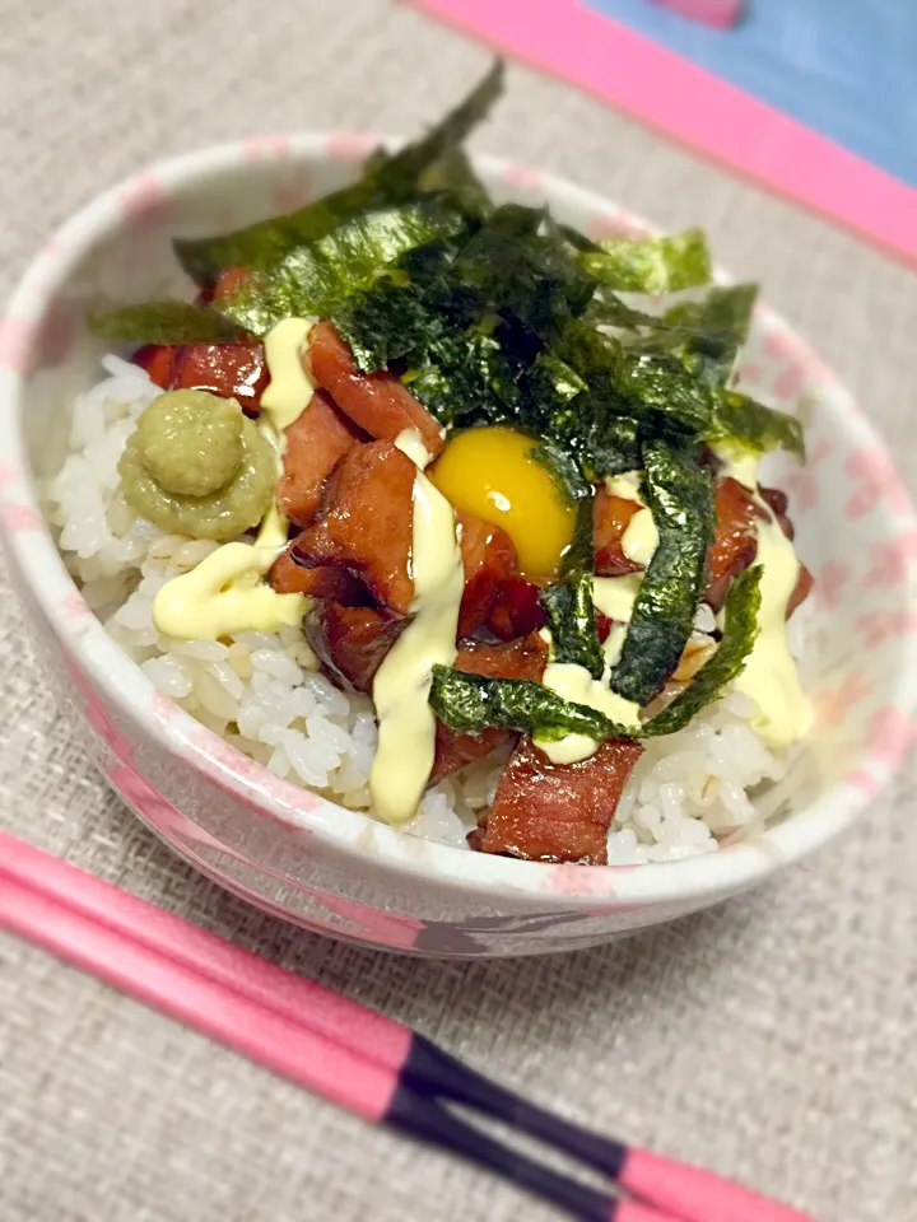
what is distance of the glazed pork slice at pixel (x=367, y=523) to the camera
Give it in metres. Looks like 0.242m.
Give me the depth of the white steamed rice. Give it in metres. Somewhere near 0.255m.
how long is the thing, the raw egg yolk
Give it in metres. About 0.025m.
